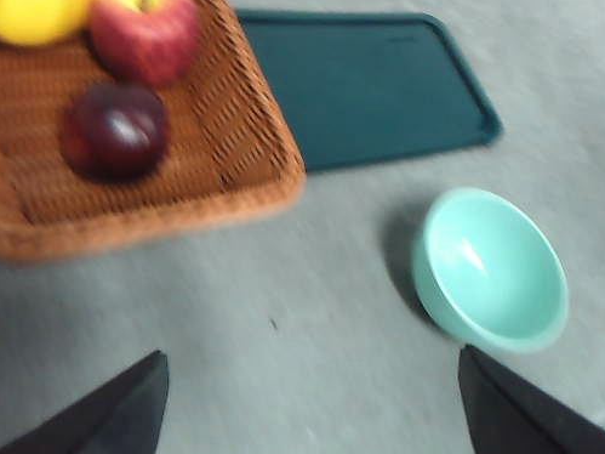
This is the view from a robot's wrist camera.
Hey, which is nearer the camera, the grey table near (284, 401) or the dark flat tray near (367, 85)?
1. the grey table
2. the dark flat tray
1
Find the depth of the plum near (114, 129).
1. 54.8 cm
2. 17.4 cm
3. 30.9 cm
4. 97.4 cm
3
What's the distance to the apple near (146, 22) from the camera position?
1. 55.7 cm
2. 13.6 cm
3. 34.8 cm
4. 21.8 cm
3
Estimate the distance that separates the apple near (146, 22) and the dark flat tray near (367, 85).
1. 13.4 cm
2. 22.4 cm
2
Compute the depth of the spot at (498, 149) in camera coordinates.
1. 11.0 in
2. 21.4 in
2
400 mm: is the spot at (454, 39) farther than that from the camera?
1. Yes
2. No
1
